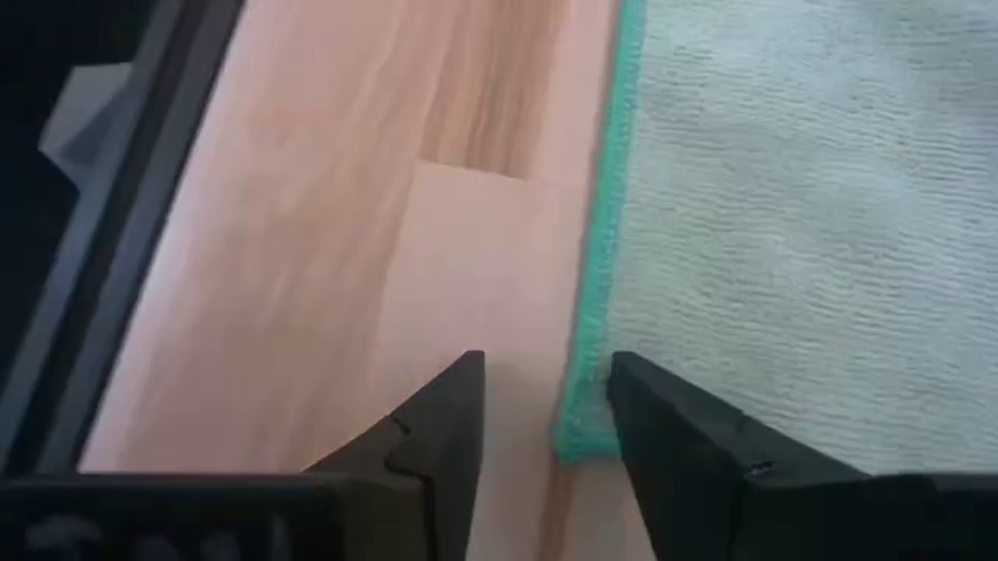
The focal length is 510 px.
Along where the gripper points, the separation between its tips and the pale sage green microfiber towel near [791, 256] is 0.017 m.
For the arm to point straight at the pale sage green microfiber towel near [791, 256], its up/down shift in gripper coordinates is 0.021 m up.
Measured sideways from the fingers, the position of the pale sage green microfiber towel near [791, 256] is 0.057 m right.
